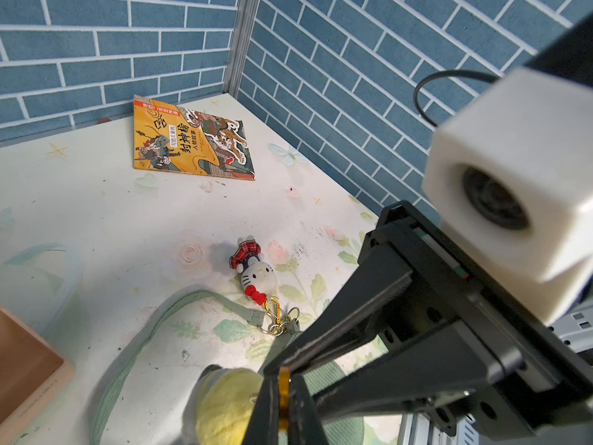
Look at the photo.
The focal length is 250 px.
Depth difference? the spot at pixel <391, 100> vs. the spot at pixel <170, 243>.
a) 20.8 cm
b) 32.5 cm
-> a
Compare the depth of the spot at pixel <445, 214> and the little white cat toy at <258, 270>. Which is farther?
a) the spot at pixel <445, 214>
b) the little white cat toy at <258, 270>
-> b
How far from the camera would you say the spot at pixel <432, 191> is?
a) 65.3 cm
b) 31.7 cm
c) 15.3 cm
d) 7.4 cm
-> d
